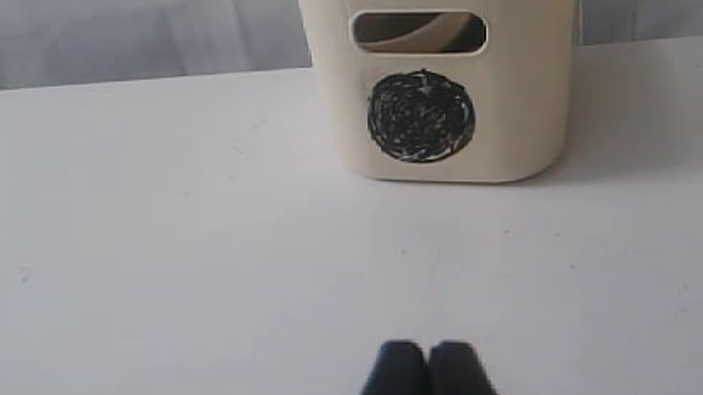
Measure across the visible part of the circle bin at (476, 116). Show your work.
Physical size: about 15.5 cm
Edges: (305, 27), (571, 27)
Size in pixels = 571 - 305 = 266 px
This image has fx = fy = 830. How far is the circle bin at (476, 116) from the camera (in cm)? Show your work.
Distance from the camera = focal length * physical size / size in pixels = 830 * 15.5 / 266 = 48.4 cm
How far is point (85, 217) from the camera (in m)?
0.540
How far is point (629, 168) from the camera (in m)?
0.528
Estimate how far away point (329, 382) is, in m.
0.384
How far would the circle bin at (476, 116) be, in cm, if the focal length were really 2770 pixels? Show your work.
Distance from the camera = focal length * physical size / size in pixels = 2770 * 15.5 / 266 = 161.4 cm
